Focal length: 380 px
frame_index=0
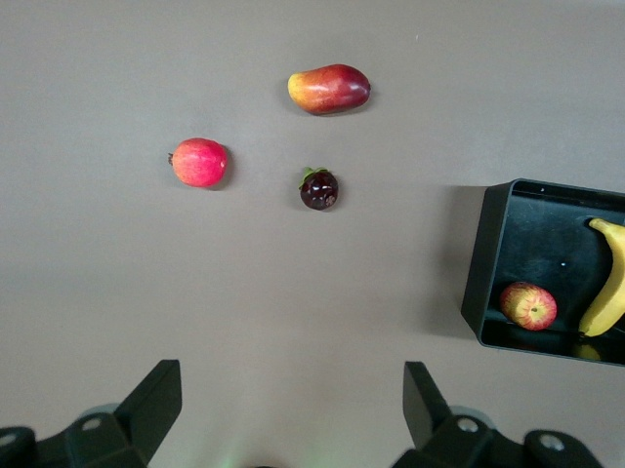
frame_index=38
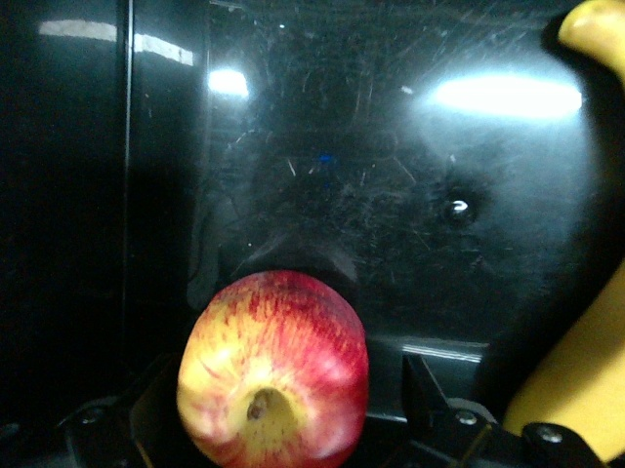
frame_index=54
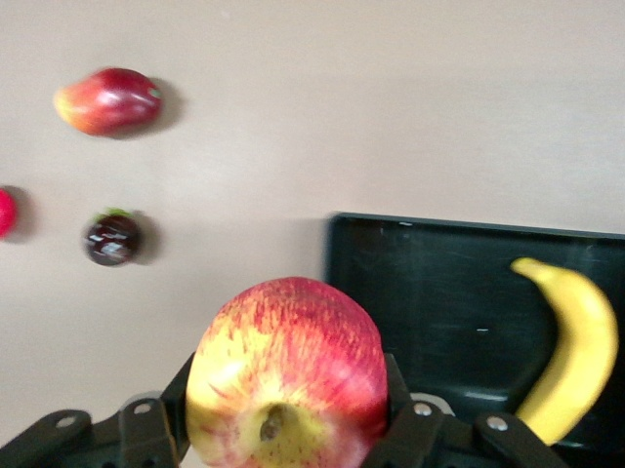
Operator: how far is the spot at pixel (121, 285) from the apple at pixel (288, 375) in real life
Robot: About 43.0 cm.
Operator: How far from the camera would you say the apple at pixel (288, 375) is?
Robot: About 10.9 cm.
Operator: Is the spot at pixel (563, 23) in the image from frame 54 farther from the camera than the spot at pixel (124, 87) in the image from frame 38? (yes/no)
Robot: Yes.
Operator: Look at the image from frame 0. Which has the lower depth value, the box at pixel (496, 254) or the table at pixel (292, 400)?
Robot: The box.
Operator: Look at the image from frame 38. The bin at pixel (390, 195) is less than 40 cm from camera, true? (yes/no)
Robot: Yes.
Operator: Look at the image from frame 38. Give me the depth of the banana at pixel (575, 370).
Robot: About 15.1 cm.
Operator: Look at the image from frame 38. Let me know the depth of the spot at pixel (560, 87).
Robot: About 14.9 cm.
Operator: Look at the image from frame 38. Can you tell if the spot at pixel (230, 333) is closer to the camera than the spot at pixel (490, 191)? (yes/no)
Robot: Yes.
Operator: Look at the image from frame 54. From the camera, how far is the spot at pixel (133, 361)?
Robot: About 48.0 cm.
